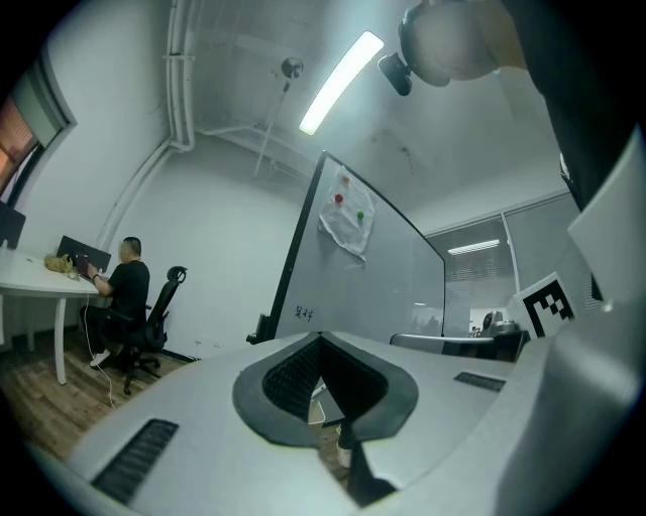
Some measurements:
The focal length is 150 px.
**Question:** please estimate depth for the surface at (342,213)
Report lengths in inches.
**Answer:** 18.6

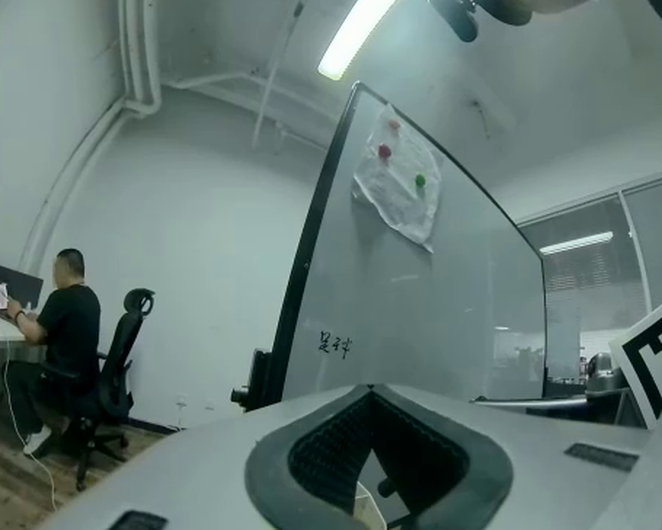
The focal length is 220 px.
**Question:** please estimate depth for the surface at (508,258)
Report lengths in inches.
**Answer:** 23.2

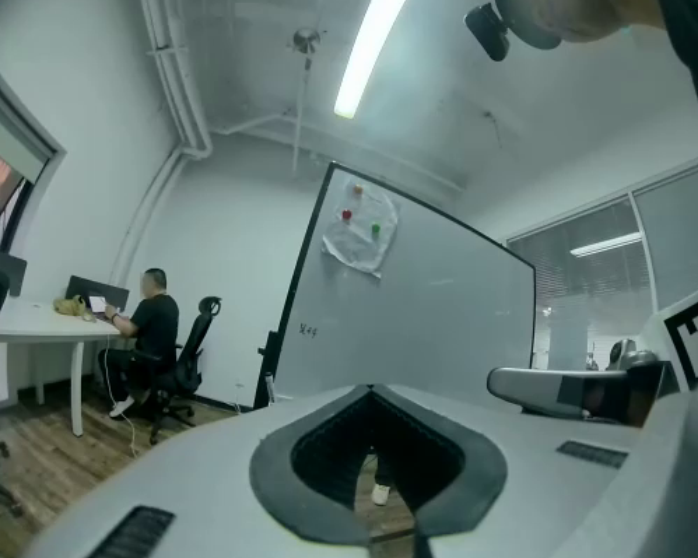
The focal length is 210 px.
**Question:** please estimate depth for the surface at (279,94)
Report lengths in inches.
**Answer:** 81.3

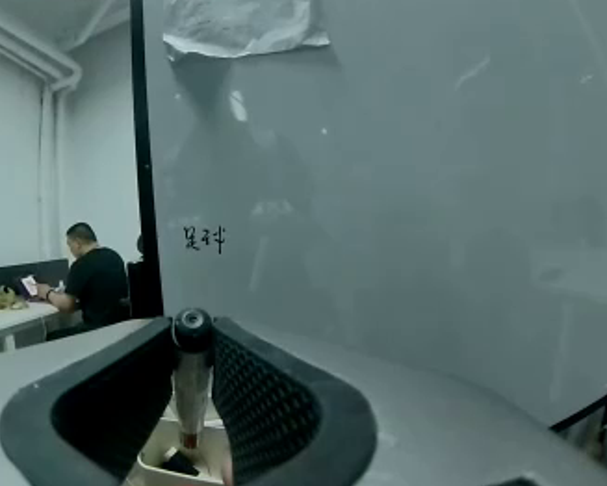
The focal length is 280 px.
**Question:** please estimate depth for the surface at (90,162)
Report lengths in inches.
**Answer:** 78.1

